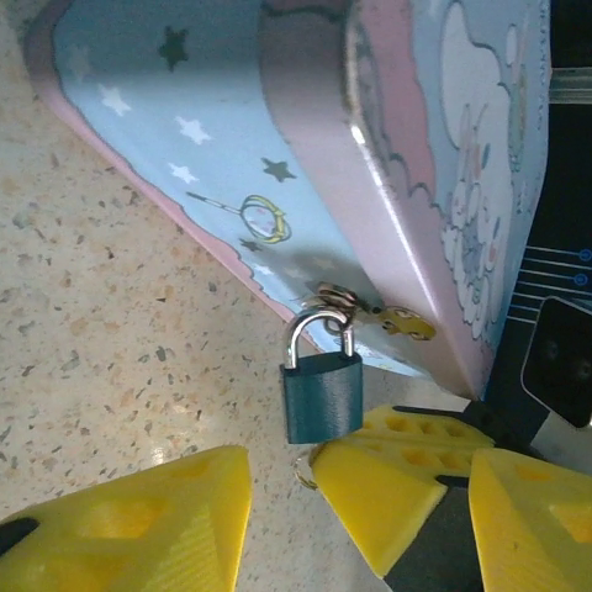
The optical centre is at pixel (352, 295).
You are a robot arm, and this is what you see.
[request] Give me the position of the small dark padlock, taking the gripper's closed fingertip point as the reference, in metres along the camera axes (x right, y down, z forward).
[reply] -0.009, -0.009, 0.044
